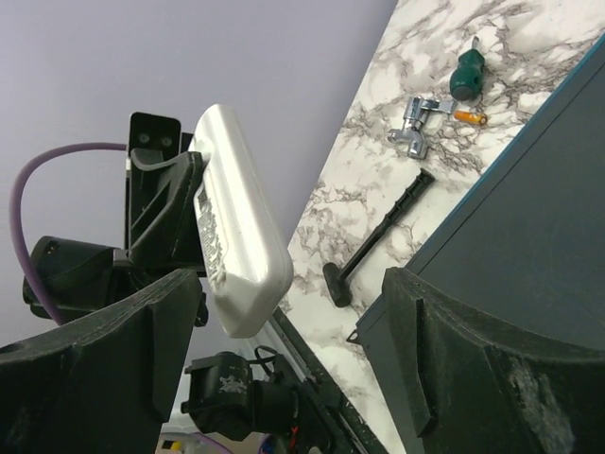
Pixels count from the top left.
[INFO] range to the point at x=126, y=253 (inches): 9.5
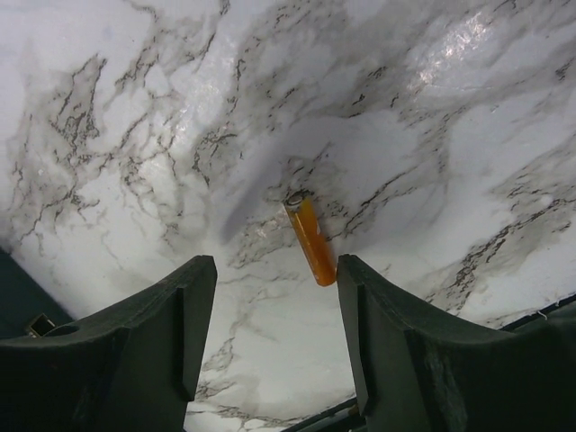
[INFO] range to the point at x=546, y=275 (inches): 6.0
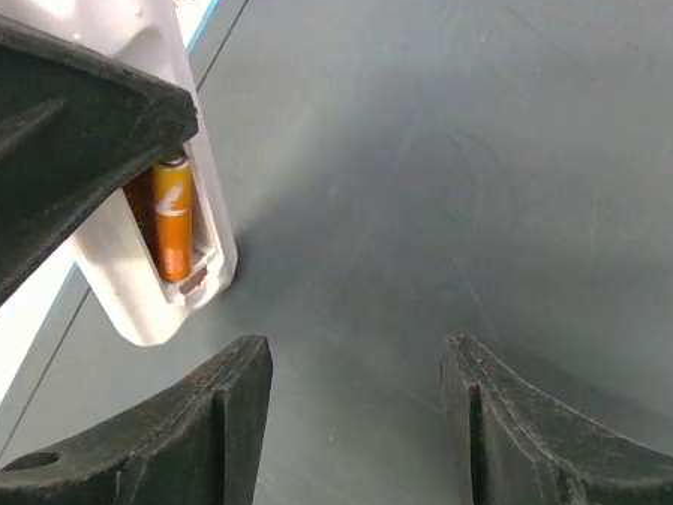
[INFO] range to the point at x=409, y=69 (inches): 7.6
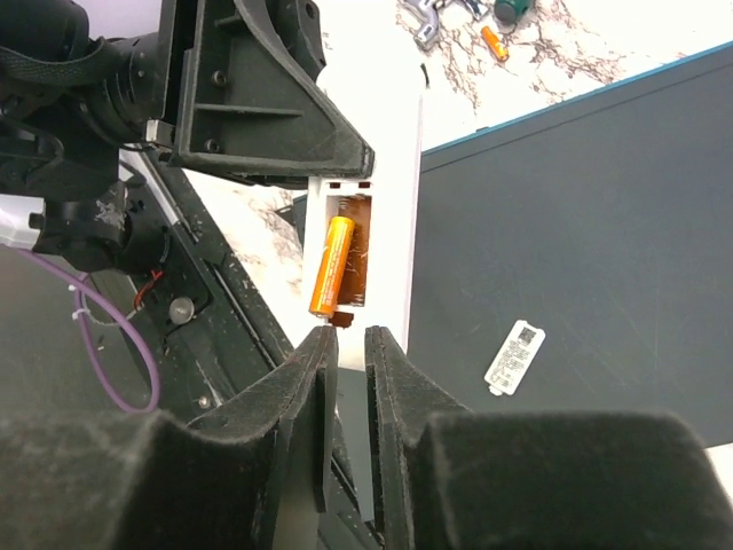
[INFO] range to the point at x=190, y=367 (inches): 18.4
